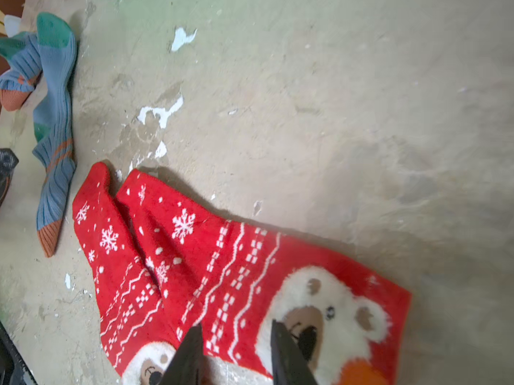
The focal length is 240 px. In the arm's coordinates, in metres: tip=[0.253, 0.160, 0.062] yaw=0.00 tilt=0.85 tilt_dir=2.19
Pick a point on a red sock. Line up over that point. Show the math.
Red sock: pixel (140, 342)
Where the gripper would land: (269, 322)
Offset right in the picture ≈ -0.114 m
Offset up in the picture ≈ -0.032 m
Picture right, in the arm's axes = (cos(yaw), sin(yaw)) = (cos(0.00), sin(0.00)) = (1.000, 0.000)
Picture up, in the arm's axes = (-sin(yaw), cos(yaw)) = (0.000, 1.000)
Move = offset right * picture right + offset up * picture up = -0.114 * (1.000, 0.000) + (-0.032) * (0.000, 1.000) = (-0.114, -0.032) m
Goal = tip + move = (0.253, 0.160) + (-0.114, -0.032) = (0.139, 0.128) m
Length of the move = sqrt((-0.114)^2 + (-0.032)^2) = 0.118 m
Lined up to begin with (within 0.02 m)? 0.118 >= 0.02, so no
